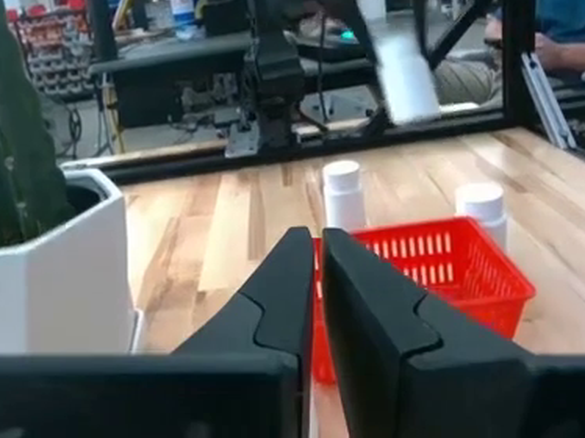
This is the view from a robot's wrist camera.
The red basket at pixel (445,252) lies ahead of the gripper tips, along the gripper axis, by 26.8cm.
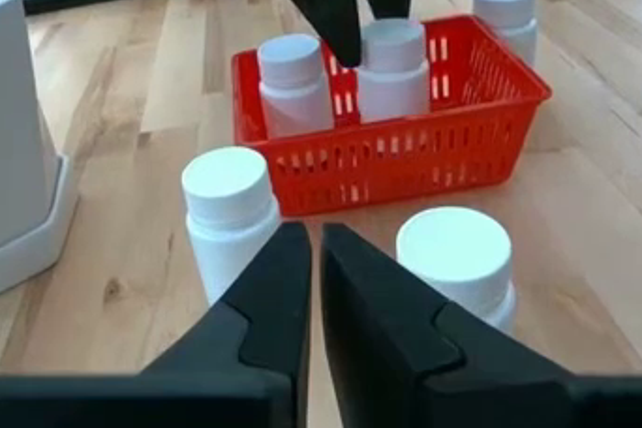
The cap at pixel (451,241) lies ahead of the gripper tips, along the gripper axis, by 8.6cm.
